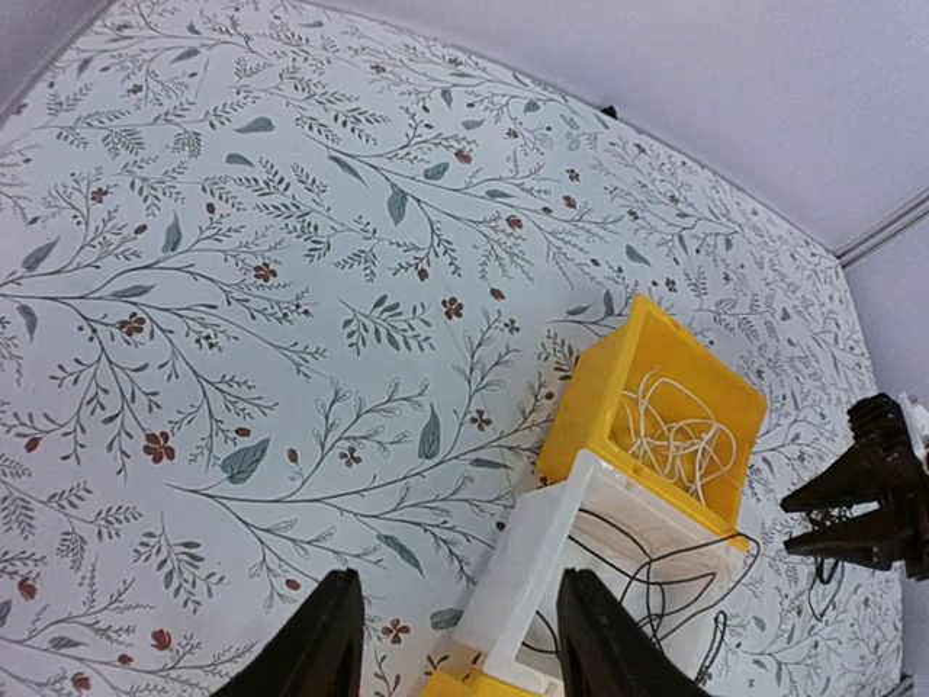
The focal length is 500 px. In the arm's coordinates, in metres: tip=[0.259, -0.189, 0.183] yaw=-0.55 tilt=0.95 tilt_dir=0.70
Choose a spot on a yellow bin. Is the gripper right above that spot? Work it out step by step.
Yellow bin: pixel (653, 344)
Going straight down, the gripper lands at: (329, 566)
Gap right in the picture ≈ 0.190 m
Gap up in the picture ≈ 0.138 m
Picture right, in the arm's axes = (cos(yaw), sin(yaw)) = (cos(-0.55), sin(-0.55)) = (0.853, -0.523)
Picture up, in the arm's axes = (-sin(yaw), cos(yaw)) = (0.523, 0.853)
Move = gap right × picture right + gap up × picture up = 0.190 × (0.853, -0.523) + 0.138 × (0.523, 0.853) = (0.234, 0.018) m
Target = tip + move = (0.259, -0.189) + (0.234, 0.018) = (0.493, -0.171) m
Distance to move = √(0.234² + 0.018²) = 0.235 m
Lined up (within 0.02 m)? 0.235 ≥ 0.02, so no
